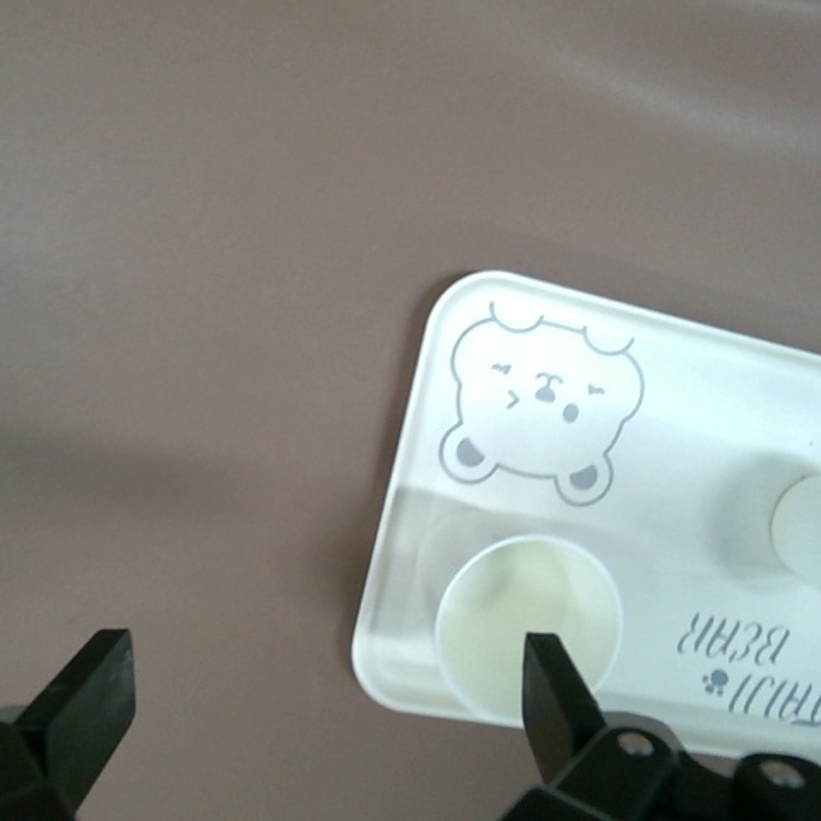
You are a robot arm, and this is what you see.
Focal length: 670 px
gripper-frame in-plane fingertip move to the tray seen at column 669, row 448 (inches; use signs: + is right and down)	(+6.5, -1.2)
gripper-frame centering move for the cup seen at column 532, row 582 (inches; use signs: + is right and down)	(+3.7, +1.5)
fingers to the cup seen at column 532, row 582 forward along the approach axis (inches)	6.8
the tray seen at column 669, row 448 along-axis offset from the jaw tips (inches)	7.2
